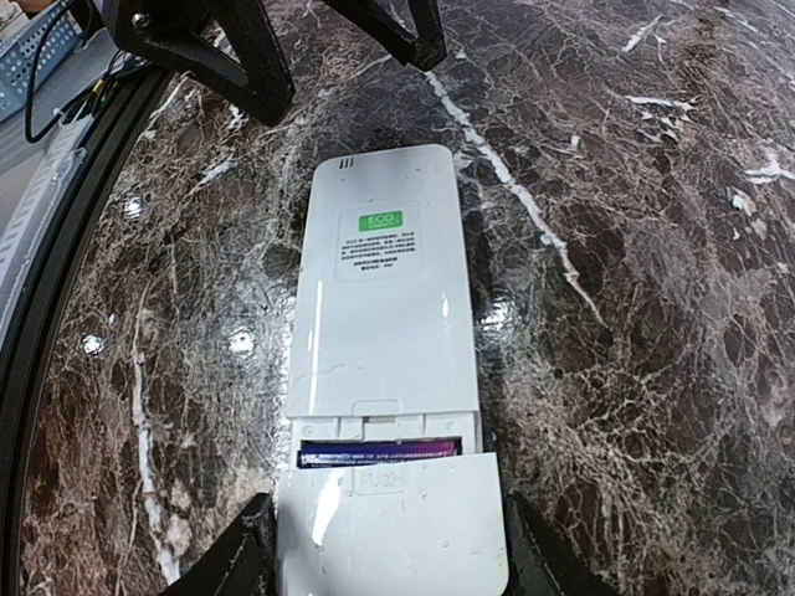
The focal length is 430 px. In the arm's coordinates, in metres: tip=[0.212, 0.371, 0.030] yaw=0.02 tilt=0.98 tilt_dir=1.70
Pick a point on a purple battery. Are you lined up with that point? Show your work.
Purple battery: pixel (379, 452)
Going straight down, the gripper lands at: (387, 515)
Error right in the picture ≈ -0.004 m
Error up in the picture ≈ 0.017 m
Picture right, in the arm's axes = (cos(yaw), sin(yaw)) = (cos(0.02), sin(0.02)) = (1.000, 0.020)
Picture up, in the arm's axes = (-sin(yaw), cos(yaw)) = (-0.020, 1.000)
Move = error right * picture right + error up * picture up = -0.004 * (1.000, 0.020) + 0.017 * (-0.020, 1.000) = (-0.004, 0.017) m
Target = tip + move = (0.212, 0.371) + (-0.004, 0.017) = (0.208, 0.388) m
Distance to move = sqrt((-0.004)^2 + 0.017^2) = 0.017 m
Lined up (within 0.02 m)? 0.017 < 0.02, so yes
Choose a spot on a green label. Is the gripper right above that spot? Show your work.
Green label: pixel (381, 220)
Going straight down, the gripper lands at: (387, 515)
Error right in the picture ≈ -0.002 m
Error up in the picture ≈ 0.091 m
Picture right, in the arm's axes = (cos(yaw), sin(yaw)) = (cos(0.02), sin(0.02)) = (1.000, 0.020)
Picture up, in the arm's axes = (-sin(yaw), cos(yaw)) = (-0.020, 1.000)
Move = error right * picture right + error up * picture up = -0.002 * (1.000, 0.020) + 0.091 * (-0.020, 1.000) = (-0.004, 0.091) m
Target = tip + move = (0.212, 0.371) + (-0.004, 0.091) = (0.208, 0.462) m
Distance to move = sqrt((-0.004)^2 + 0.091^2) = 0.091 m
Lined up (within 0.02 m)? 0.091 >= 0.02, so no
